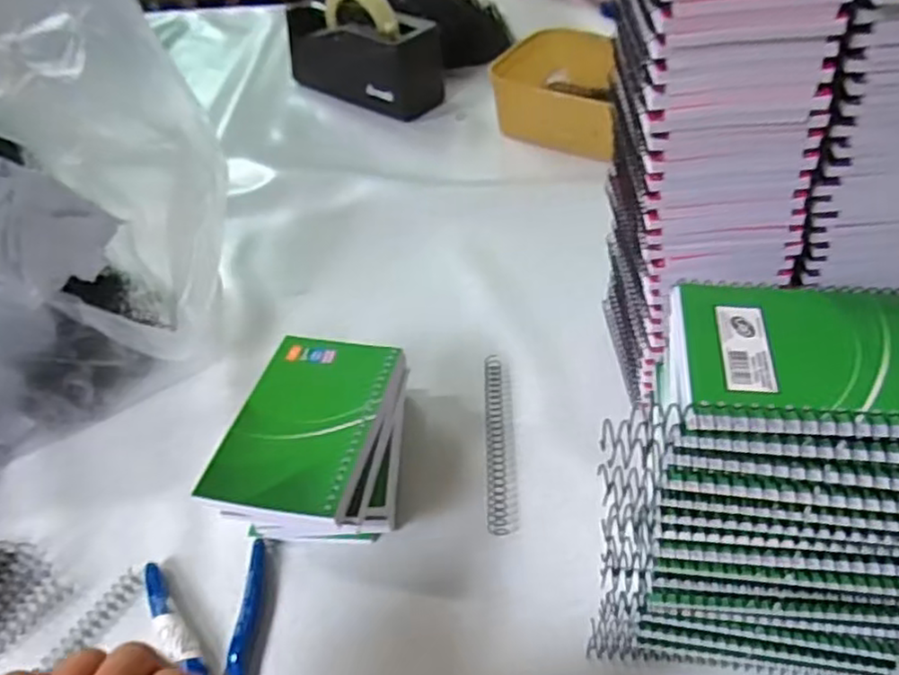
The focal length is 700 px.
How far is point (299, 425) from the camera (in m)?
0.404
